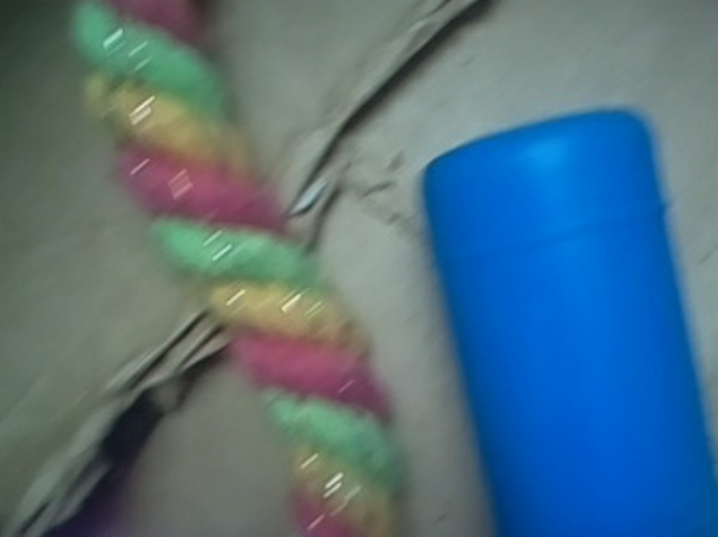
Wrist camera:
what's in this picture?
A blurry close-up of a twisted pink, green and yellow rope-like object next to a blue bottle-like container, on a grayish surface with a torn or cracked line running across it.
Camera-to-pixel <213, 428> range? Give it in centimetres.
12 centimeters.
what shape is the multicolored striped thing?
It's long and twisted like a rope, with a slight curve.
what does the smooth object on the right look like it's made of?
Probably plastic
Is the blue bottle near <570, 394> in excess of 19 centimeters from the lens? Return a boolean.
False
